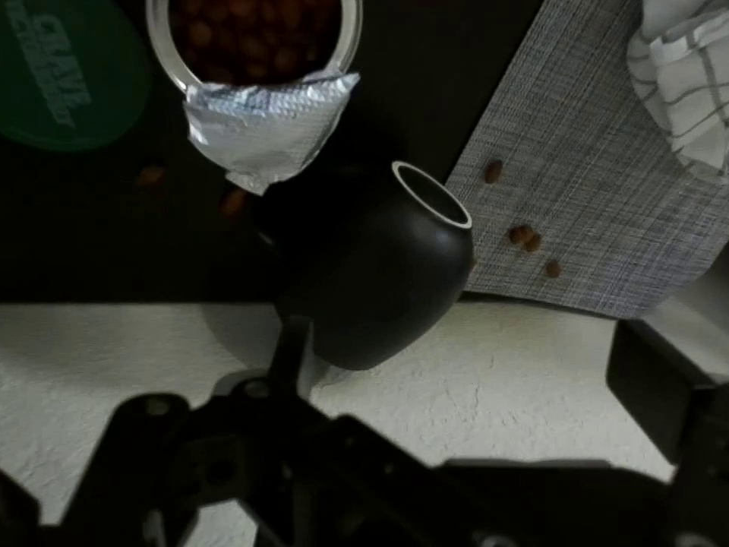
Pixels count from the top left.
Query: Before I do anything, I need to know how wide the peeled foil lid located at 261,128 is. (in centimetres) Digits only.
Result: 4.4
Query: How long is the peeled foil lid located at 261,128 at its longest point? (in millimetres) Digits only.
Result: 62
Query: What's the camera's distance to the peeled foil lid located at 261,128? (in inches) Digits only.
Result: 9.2
